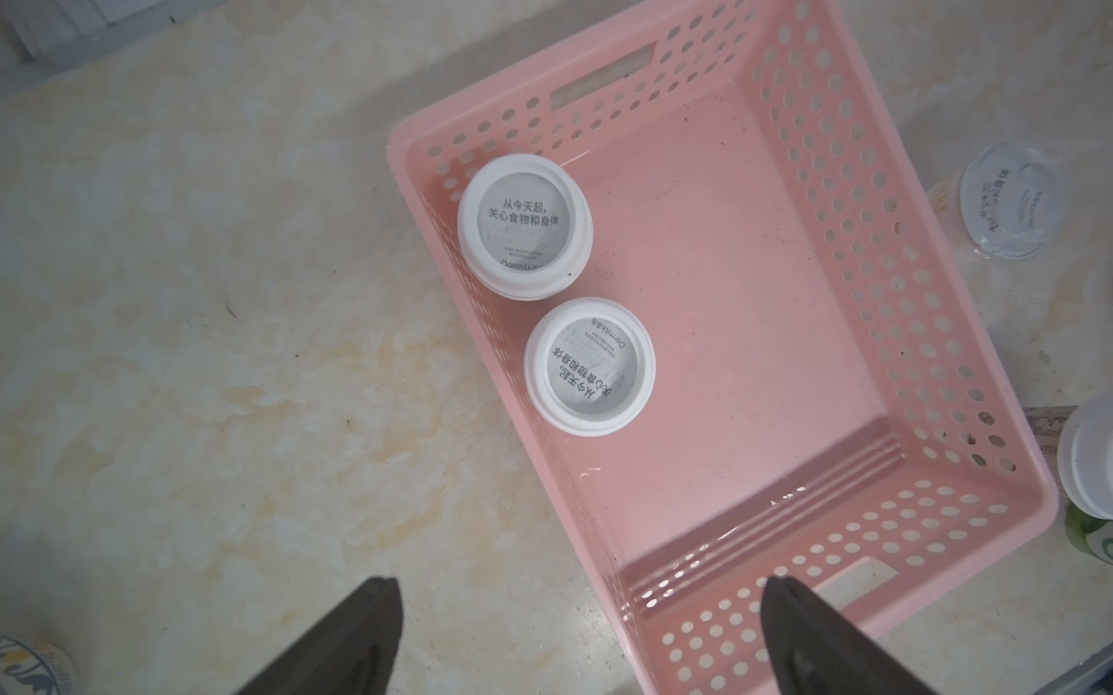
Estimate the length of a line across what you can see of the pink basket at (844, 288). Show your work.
Real size ≈ 24.9 cm
Edge pixels: (520, 438), (944, 234)
Size in pixels = sqrt((944 - 520)^2 + (438 - 234)^2) = 471 px
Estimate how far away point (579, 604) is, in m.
0.277
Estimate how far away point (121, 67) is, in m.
0.262
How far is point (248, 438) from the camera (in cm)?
26.3
